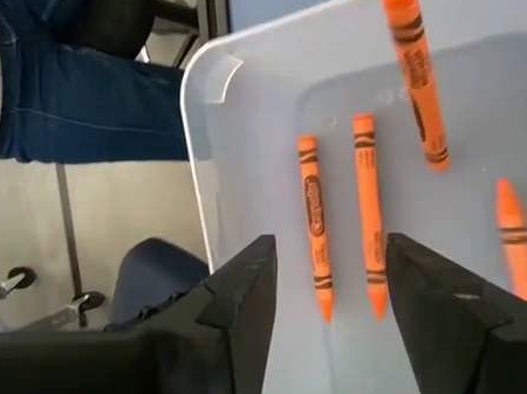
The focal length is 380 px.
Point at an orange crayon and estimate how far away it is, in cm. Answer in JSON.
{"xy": [365, 157], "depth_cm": 16.2}
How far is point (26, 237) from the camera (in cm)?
192.4
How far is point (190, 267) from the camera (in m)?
0.770
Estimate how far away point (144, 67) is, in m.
0.643
